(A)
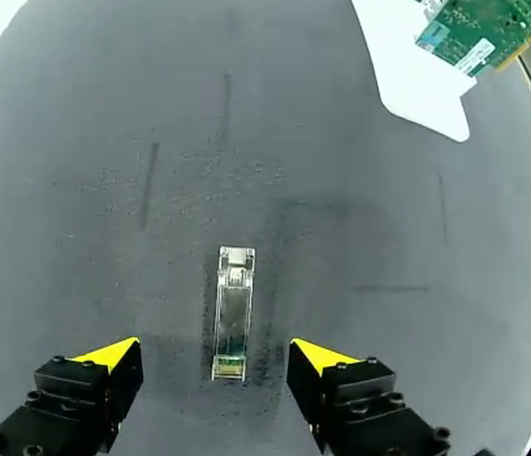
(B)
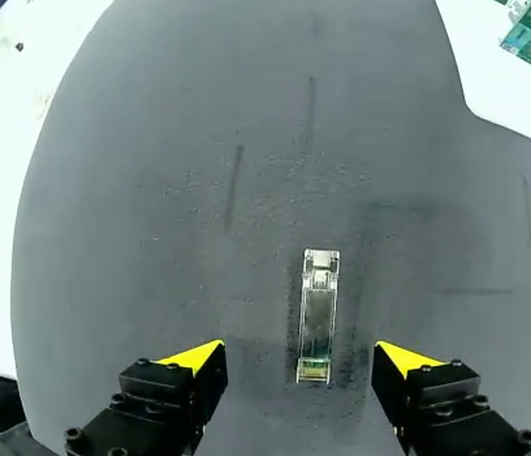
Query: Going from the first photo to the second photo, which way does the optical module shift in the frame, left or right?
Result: right
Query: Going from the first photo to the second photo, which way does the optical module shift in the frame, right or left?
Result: right
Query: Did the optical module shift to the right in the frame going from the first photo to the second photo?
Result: yes
